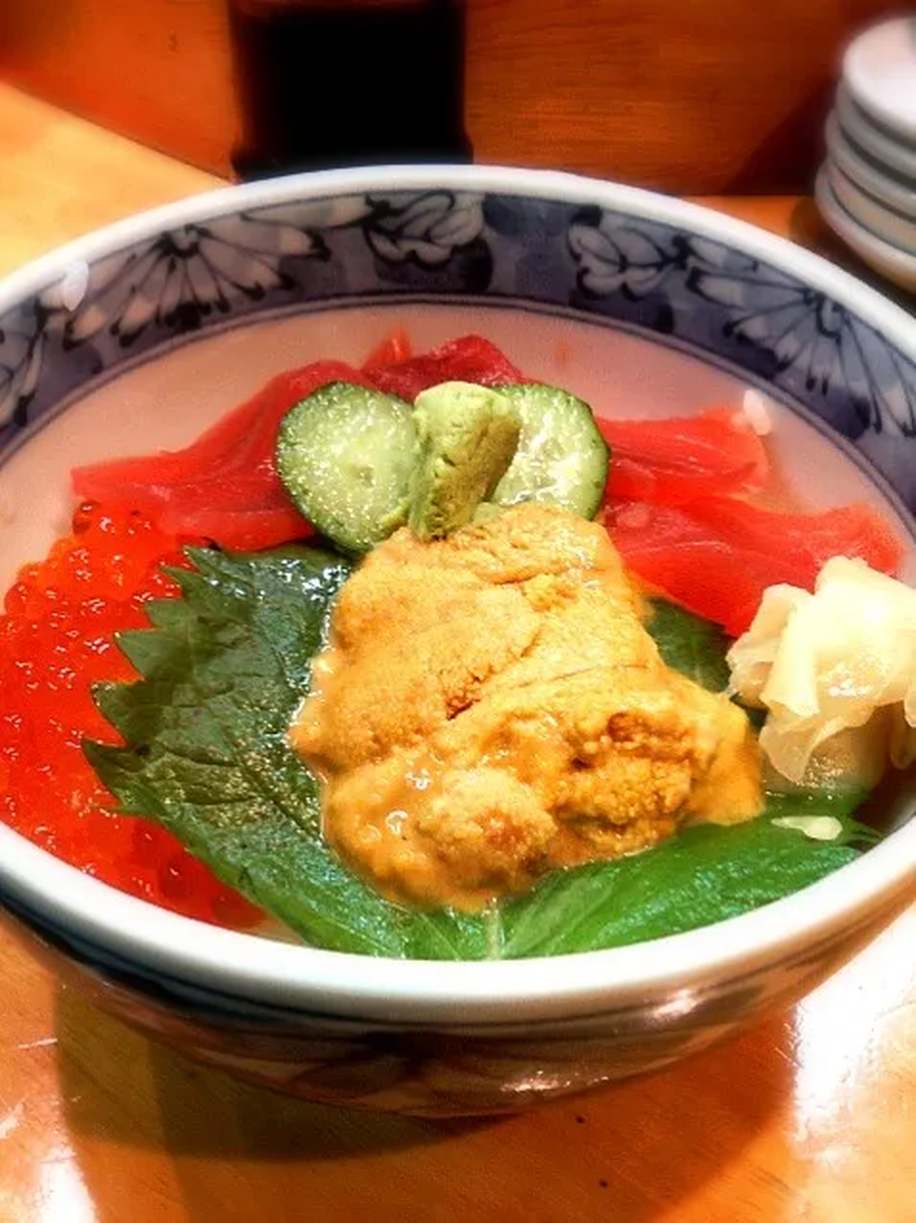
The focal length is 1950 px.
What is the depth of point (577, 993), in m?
0.21
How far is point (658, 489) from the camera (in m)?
0.33
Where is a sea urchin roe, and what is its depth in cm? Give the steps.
Pixel: (506, 715)
Edges: (315, 689), (755, 746)
Size in pixels = sqrt((755 - 315)^2 + (746 - 689)^2) = 444 px
Real size: about 6.1 cm
Depth = focal length * real size / size in pixels = 1950 * 6.1 / 444 = 26.8 cm
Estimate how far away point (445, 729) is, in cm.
26.8
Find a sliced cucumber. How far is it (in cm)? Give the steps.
Pixel: (349, 462)
Edges: (334, 382), (365, 551)
Size in pixels = sqrt((365 - 334)^2 + (551 - 382)^2) = 172 px
Real size: about 2.8 cm
Depth = focal length * real size / size in pixels = 1950 * 2.8 / 172 = 31.7 cm
